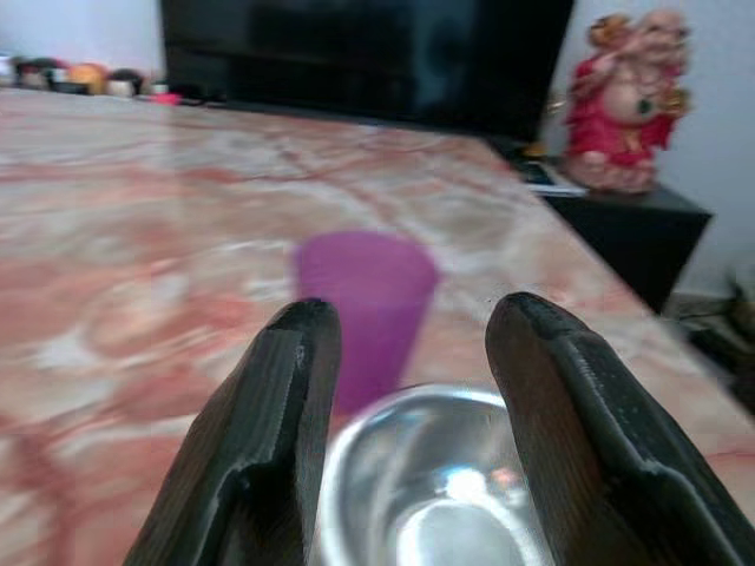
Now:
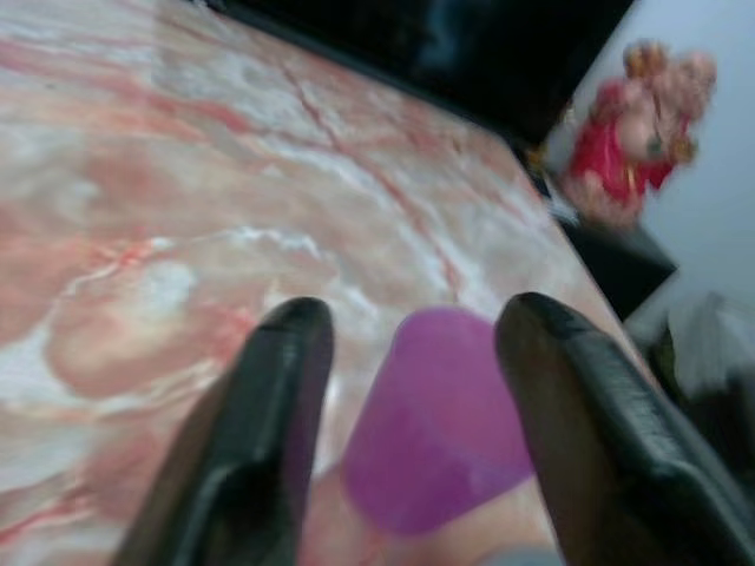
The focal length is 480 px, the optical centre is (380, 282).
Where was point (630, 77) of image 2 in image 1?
[600, 53]
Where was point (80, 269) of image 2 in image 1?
[104, 288]
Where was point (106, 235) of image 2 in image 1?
[122, 265]
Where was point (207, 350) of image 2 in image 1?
[199, 321]
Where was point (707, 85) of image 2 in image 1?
[679, 38]
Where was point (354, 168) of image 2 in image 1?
[327, 187]
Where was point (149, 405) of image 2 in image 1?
[156, 357]
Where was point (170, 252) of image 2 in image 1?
[170, 268]
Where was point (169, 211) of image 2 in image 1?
[169, 243]
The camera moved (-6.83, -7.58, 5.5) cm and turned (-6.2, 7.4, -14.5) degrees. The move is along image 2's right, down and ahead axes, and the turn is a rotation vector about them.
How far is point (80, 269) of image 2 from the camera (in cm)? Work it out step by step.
In image 1: (104, 288)
Lens distortion: small
Without the rotation = (104, 288) rotated by (6.2, -7.4, 14.5) degrees = (26, 150)
Shift in y = 150 - 269 = -119 px
Pixels from centre = 150 - 282 = -132 px
Depth = (focal length * move down - pixels from centre * move ahead) / shift = (480 * (-7.58) - (-132) * 5.5) / (-119) = (-3638.4 - (-726)) / (-119) = -2912.4 / (-119) = 24.5 cm
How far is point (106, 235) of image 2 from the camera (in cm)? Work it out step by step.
In image 1: (122, 265)
Lens distortion: small
Without the rotation = (122, 265) rotated by (6.2, -7.4, 14.5) degrees = (52, 130)
Shift in y = 130 - 235 = -105 px
Pixels from centre = 130 - 282 = -152 px
Depth = (focal length * move down - pixels from centre * move ahead) / shift = (480 * (-7.58) - (-152) * 5.5) / (-105) = (-3638.4 - (-836)) / (-105) = -2802.4 / (-105) = 26.7 cm
